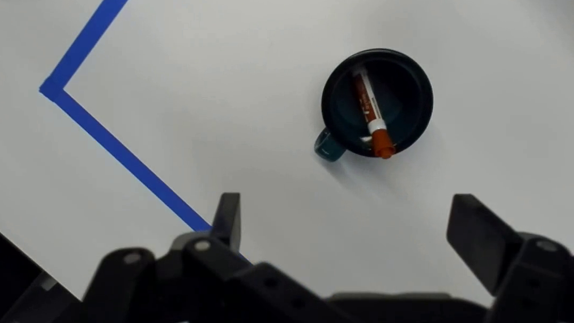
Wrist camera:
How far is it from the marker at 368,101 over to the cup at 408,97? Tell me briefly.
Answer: About 4.6cm, straight-line.
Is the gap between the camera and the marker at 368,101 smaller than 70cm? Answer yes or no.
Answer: Yes
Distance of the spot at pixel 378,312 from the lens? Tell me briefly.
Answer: Maybe 9.2cm.
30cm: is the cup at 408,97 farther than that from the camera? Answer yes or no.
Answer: Yes
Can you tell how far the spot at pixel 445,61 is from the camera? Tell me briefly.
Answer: 44.2cm.
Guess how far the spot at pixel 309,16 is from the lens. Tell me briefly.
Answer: Maybe 44.5cm.
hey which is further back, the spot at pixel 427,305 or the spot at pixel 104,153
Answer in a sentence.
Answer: The spot at pixel 104,153 sits farther back.
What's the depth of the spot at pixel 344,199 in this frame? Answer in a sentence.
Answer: It's about 50.5cm away.
